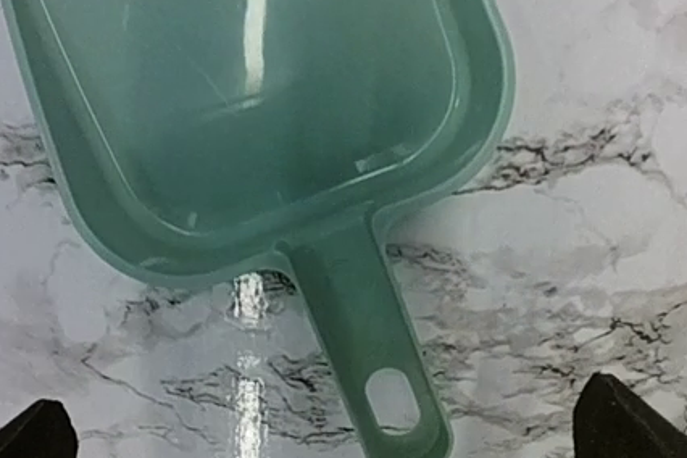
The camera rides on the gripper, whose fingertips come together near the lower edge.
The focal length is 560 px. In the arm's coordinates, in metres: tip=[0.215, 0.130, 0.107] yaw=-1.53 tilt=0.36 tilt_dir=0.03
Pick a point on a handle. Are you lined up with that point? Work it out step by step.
Handle: at (342, 273)
Spot straight below the gripper: (305, 318)
Error right in the picture ≈ 0.011 m
Error up in the picture ≈ 0.014 m
Picture right, in the arm's axes = (cos(yaw), sin(yaw)) = (cos(-1.53), sin(-1.53)) = (0.041, -0.999)
Picture up, in the arm's axes = (-sin(yaw), cos(yaw)) = (0.999, 0.041)
Move = error right · picture right + error up · picture up = 0.011 · (0.041, -0.999) + 0.014 · (0.999, 0.041) = (0.014, -0.010) m
Goal = tip + move = (0.215, 0.130) + (0.014, -0.010) = (0.229, 0.120) m
Length of the move = √(0.014² + (-0.010)²) = 0.017 m
Lined up (within 0.02 m)? 0.017 < 0.02, so yes
